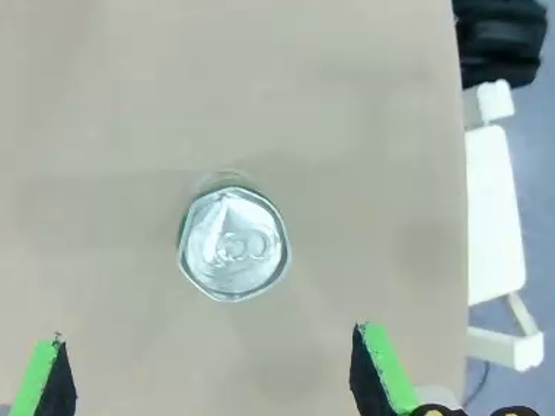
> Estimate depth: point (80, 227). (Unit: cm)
35.4 cm
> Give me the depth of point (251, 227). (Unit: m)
0.230 m
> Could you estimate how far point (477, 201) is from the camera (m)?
0.864 m
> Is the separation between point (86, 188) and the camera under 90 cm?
yep
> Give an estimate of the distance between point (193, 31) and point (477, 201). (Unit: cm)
66.6 cm
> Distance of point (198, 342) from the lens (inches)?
14.6 in
